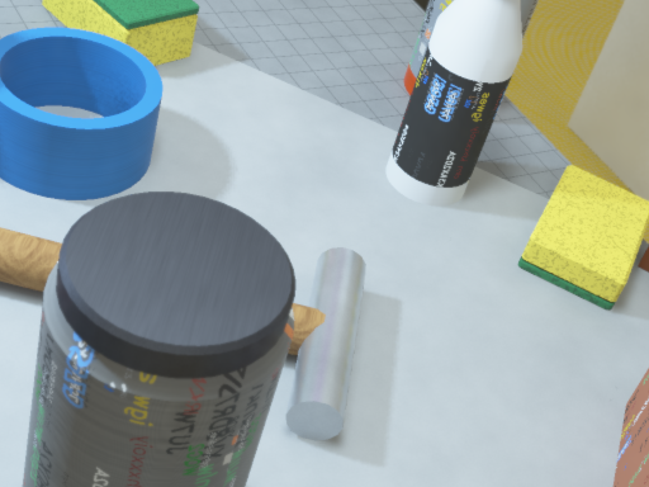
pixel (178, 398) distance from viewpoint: 351 millimeters.
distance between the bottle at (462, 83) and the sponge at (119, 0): 223 millimeters.
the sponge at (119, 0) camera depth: 689 millimeters.
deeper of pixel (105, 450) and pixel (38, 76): Pixel (38, 76).
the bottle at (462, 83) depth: 618 millimeters.
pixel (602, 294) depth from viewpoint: 634 millimeters.
